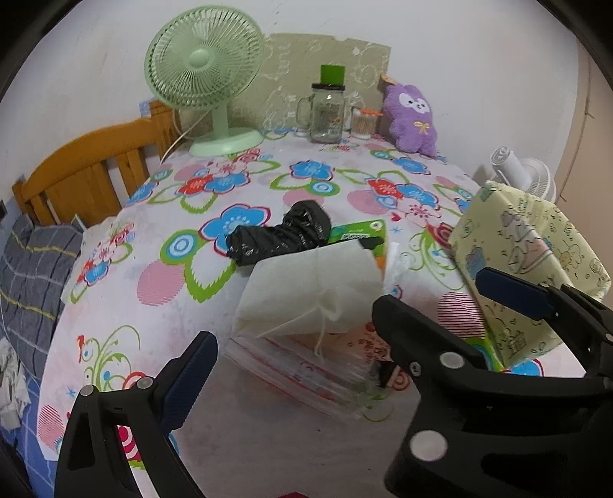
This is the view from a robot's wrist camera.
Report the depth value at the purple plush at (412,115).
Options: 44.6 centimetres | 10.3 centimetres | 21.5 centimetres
44.6 centimetres
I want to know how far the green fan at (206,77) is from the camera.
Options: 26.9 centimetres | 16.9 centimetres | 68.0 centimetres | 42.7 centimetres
26.9 centimetres
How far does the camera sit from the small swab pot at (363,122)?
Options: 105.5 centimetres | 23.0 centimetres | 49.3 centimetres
49.3 centimetres
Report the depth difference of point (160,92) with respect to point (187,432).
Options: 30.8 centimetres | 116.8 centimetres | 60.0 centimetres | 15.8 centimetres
15.8 centimetres
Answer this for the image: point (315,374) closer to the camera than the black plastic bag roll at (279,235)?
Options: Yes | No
Yes
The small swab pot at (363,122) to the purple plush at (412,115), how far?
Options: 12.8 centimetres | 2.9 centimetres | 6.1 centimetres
12.8 centimetres
